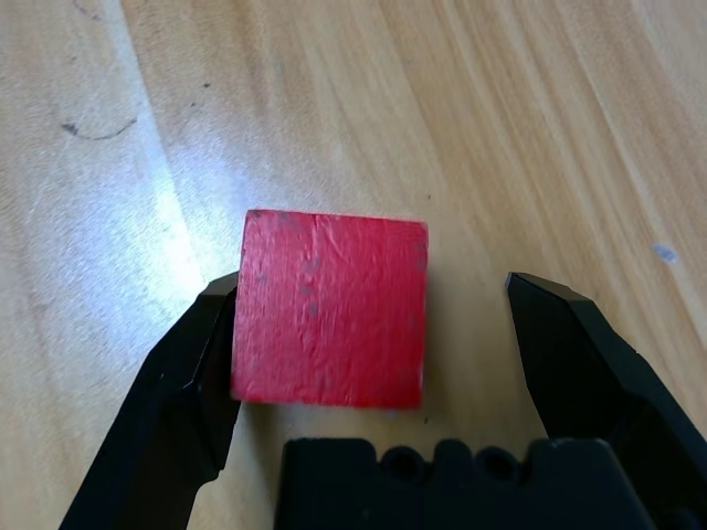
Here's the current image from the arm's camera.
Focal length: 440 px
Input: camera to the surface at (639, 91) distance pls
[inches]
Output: Estimated at 5.6 inches.
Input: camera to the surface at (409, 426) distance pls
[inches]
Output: Estimated at 4.9 inches.
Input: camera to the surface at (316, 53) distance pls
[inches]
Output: Estimated at 5.5 inches.
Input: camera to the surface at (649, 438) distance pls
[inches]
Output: Estimated at 3.0 inches.
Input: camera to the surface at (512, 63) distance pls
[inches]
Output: Estimated at 5.6 inches.
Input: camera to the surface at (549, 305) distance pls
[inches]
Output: Estimated at 4.1 inches.
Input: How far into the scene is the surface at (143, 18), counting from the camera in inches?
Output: The camera is 5.5 inches from the surface at (143, 18).
